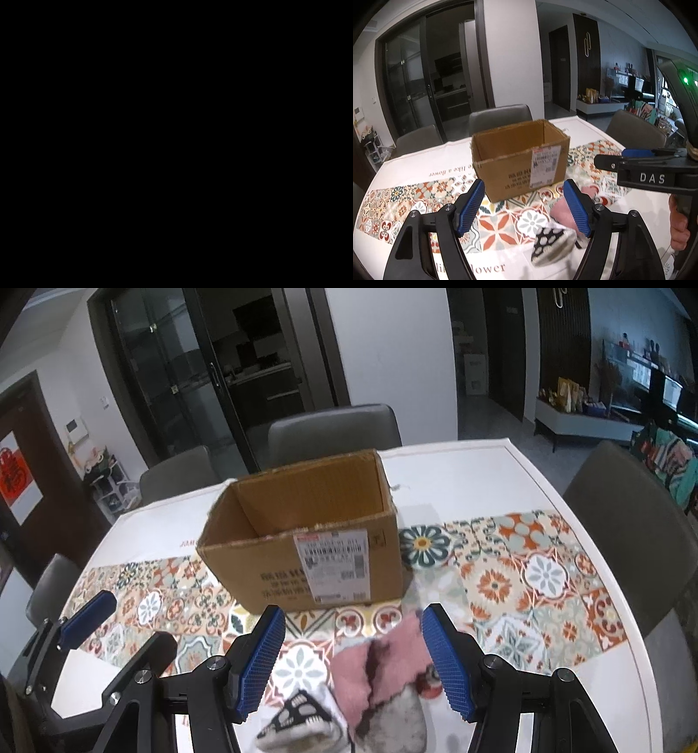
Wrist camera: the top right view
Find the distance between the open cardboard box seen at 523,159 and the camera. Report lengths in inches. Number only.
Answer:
11.2
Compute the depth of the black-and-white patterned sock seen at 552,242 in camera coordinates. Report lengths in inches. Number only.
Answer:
7.4
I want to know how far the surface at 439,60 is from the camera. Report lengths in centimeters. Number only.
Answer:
234.2
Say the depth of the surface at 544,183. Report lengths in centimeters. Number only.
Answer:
35.6
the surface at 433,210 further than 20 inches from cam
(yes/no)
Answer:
No
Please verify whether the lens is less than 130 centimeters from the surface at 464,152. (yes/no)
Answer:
Yes
